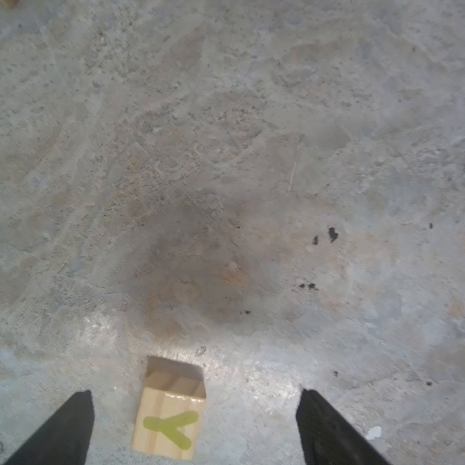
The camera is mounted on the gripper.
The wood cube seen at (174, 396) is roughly 0.029 m across.
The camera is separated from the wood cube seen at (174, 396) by 0.129 m.
